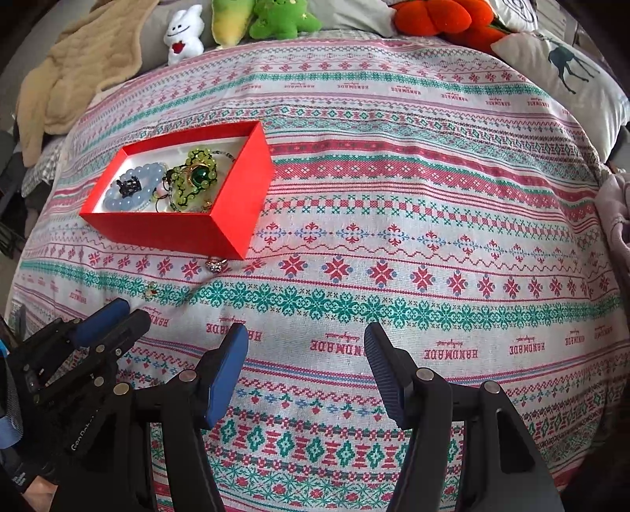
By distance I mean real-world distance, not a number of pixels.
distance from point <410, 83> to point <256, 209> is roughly 27.6 cm
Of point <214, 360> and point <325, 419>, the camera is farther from point <325, 419>.
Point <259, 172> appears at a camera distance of 17.7 cm.
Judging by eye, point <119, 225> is 15.8 cm from the camera.
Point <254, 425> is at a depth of 12.0 cm.
